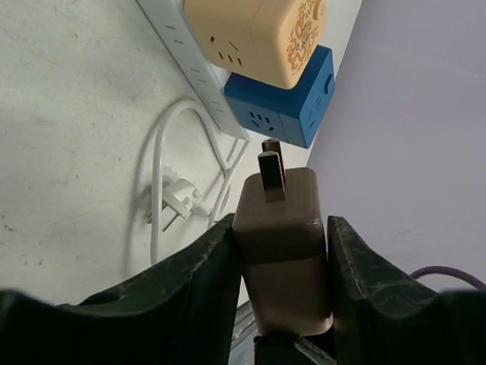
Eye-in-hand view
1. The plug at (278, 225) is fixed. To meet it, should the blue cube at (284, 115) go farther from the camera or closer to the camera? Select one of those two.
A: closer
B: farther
A
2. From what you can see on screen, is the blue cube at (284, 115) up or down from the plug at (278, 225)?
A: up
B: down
A
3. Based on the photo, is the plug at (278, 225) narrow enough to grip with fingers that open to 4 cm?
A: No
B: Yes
B
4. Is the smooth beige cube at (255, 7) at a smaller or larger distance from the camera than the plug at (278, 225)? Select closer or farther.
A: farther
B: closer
A
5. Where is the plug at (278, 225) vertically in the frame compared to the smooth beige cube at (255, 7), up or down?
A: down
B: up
A
